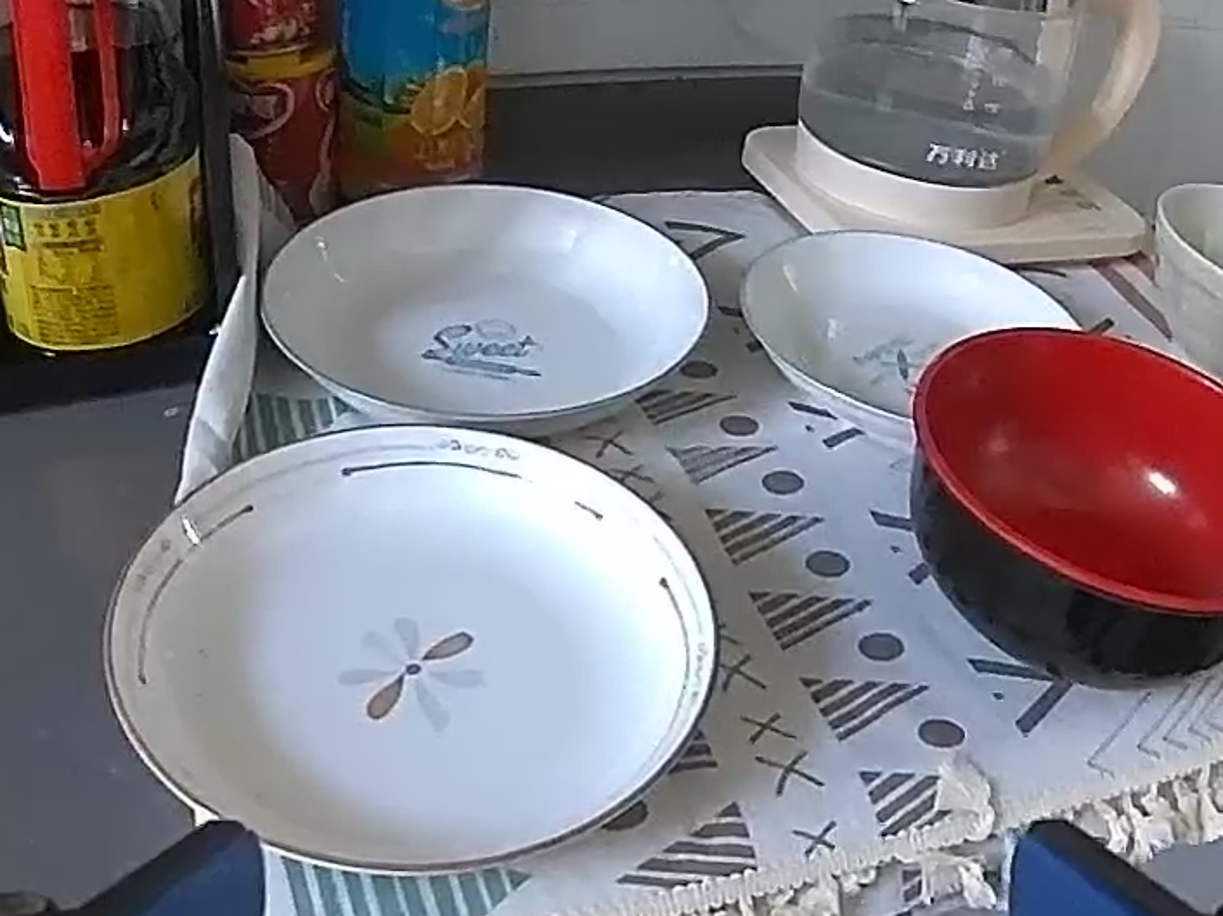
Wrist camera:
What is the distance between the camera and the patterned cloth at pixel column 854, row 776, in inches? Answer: About 16.8 inches.
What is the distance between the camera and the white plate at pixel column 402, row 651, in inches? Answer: About 17.5 inches.
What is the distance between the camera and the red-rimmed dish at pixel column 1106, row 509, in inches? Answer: About 20.3 inches.
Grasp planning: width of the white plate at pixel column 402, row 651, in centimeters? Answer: About 20.1 centimeters.
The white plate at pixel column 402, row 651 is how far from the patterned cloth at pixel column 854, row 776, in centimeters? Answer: About 16.1 centimeters.
